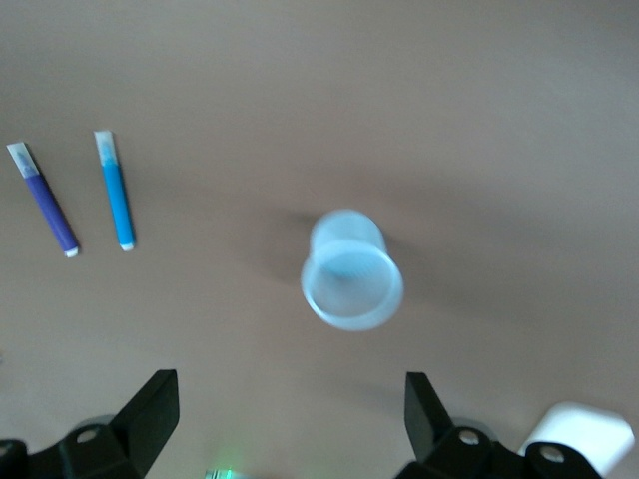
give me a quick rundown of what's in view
A light blue cup sits near the middle of a plain greyish surface, with two capped markers, one purple and one blue, off to the left. Two black gripper fingers come in from the bottom edge. There's also a white rounded object partly behind the right finger and a bit of something teal-green cut off at the bottom.

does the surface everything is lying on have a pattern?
No, it looks plain greyish-beige with just some soft shadows.

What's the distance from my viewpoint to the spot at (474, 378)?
52.5 centimetres.

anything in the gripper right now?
No, the fingers are open with nothing held between them.

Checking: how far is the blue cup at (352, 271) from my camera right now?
44.8 centimetres.

